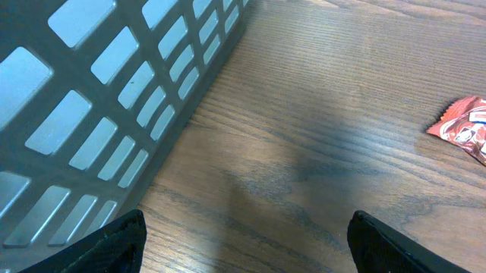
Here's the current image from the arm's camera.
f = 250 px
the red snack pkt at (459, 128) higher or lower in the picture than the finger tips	higher
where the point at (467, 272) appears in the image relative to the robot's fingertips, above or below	below
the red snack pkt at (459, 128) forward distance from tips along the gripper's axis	106 mm
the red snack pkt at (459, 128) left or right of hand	right
